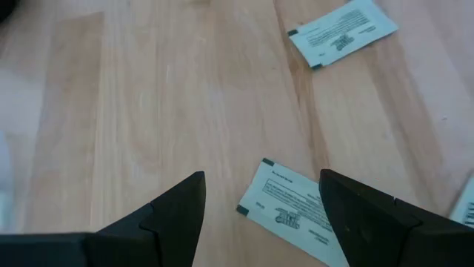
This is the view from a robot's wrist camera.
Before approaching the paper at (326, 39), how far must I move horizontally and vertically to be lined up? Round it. right 5 cm, up 6 cm
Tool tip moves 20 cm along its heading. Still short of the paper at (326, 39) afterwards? nope
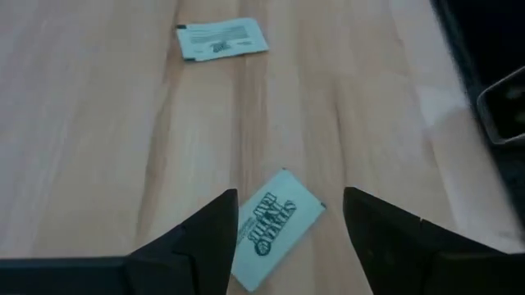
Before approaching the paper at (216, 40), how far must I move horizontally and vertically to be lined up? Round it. left 5 cm, up 6 cm
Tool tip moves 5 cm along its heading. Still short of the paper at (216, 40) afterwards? yep
